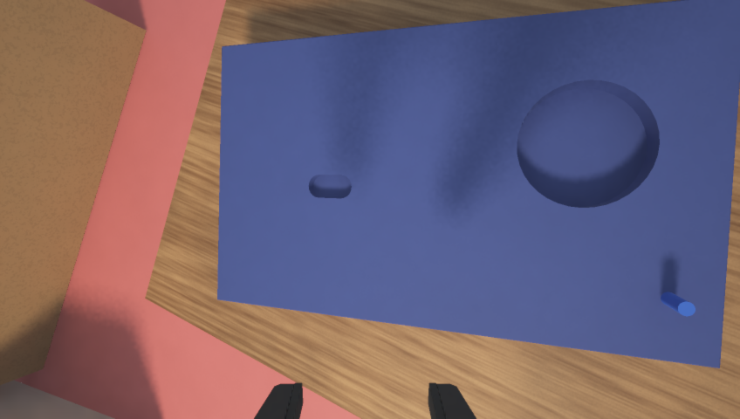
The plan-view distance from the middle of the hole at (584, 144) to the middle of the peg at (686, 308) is 2.4 inches.
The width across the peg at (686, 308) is 0.2 inches.
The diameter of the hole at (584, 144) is 1.8 inches.
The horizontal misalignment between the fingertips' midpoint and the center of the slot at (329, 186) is 2.7 inches.
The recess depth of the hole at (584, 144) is 0.5 inches.
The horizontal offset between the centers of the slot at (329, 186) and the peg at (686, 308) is 5.3 inches.
